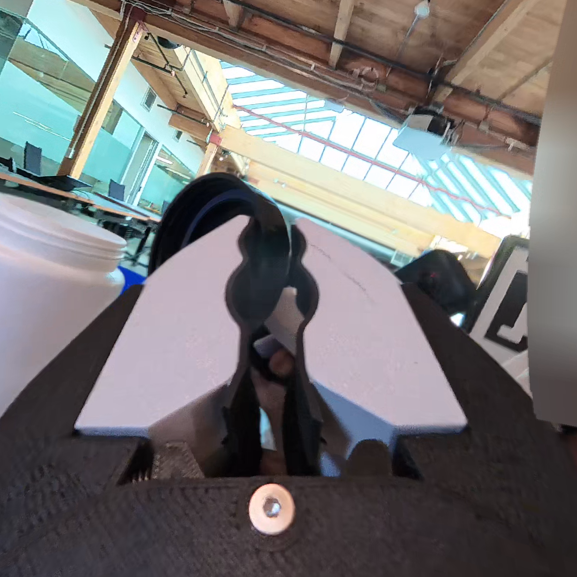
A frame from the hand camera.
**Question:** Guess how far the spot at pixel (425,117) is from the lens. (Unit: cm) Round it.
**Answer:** approx. 356 centimeters

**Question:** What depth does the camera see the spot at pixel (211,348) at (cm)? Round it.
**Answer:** approx. 8 centimeters

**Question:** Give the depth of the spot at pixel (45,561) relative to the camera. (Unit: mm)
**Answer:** approx. 48 millimeters

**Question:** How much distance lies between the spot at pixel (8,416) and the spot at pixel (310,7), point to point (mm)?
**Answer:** approx. 4636 millimeters

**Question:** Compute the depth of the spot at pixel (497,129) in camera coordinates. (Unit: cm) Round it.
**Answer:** approx. 410 centimeters

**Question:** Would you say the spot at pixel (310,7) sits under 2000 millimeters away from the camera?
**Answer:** no

